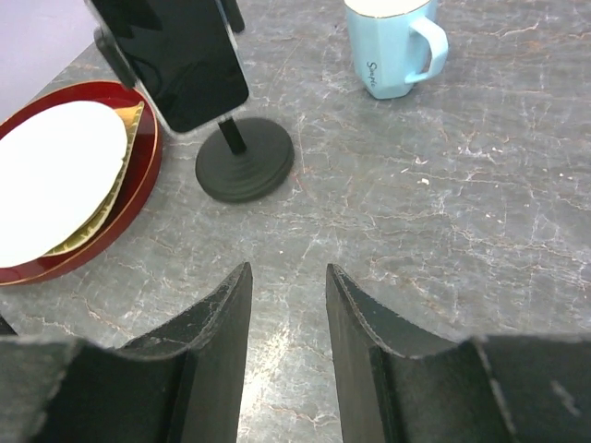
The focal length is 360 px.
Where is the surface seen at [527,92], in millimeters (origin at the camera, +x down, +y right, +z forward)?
(-134, 243, 371)

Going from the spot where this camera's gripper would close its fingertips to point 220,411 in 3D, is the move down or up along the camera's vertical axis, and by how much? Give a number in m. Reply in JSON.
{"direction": "down", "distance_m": 0.022}

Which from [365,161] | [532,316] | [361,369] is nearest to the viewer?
[361,369]

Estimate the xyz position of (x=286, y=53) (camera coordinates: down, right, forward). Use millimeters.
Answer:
(-227, -9, 483)

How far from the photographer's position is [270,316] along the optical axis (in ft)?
1.064

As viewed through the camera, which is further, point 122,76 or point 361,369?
point 122,76

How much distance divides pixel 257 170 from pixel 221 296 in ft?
0.937

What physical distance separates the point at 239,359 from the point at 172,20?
0.218 m

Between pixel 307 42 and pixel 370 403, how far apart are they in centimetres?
50.0

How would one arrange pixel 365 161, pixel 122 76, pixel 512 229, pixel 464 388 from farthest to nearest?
1. pixel 365 161
2. pixel 512 229
3. pixel 122 76
4. pixel 464 388

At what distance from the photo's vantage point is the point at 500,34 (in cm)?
41.4

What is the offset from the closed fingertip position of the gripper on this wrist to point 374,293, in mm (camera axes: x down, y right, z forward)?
(41, 72, 163)

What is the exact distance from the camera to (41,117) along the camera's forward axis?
1.421ft

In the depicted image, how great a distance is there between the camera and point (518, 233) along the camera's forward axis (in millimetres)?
308

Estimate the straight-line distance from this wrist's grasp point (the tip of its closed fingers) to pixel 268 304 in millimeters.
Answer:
190

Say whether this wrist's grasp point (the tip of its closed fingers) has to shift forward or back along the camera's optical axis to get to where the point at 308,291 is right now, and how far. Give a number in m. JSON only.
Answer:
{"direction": "forward", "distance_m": 0.177}

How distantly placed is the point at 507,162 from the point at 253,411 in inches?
12.56

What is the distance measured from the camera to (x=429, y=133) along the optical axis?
37.5 cm

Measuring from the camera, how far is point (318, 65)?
45.9cm

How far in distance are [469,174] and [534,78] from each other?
0.140 metres

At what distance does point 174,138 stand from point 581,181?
43.4 cm

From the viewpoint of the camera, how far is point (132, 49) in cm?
23.0

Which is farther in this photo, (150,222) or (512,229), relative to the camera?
(150,222)

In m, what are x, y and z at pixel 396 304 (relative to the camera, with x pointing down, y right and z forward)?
(0.069, 0.087, 0.304)

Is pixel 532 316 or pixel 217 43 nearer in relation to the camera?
pixel 217 43

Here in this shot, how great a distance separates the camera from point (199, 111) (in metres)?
0.277

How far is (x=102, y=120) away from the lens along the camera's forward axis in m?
0.408
